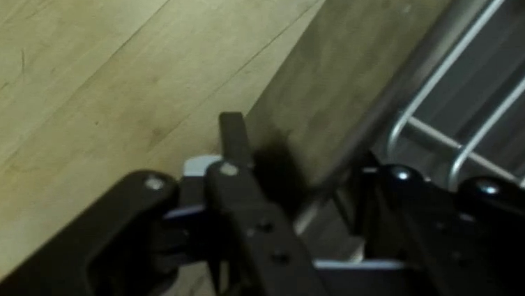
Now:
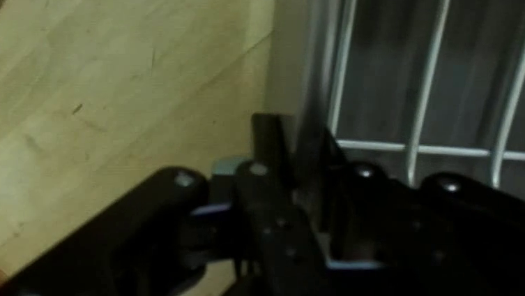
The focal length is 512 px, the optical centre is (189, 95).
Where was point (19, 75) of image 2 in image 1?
out of view
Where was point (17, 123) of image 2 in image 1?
out of view
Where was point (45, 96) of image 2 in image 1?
out of view
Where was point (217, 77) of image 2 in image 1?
[92, 77]
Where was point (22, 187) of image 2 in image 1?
out of view
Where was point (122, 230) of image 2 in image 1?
on the gripper
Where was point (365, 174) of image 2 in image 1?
on the gripper
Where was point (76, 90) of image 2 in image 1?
out of view
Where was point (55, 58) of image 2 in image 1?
out of view
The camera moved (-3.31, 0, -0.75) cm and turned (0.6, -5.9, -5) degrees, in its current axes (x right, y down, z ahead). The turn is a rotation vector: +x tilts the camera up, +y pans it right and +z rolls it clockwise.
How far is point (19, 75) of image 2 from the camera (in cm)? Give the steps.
Same point in image 1: out of view, so can't triangulate
Depth ≈ 26.3 cm
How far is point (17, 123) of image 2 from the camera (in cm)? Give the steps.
Same point in image 1: out of view, so can't triangulate
Depth ≈ 27.5 cm
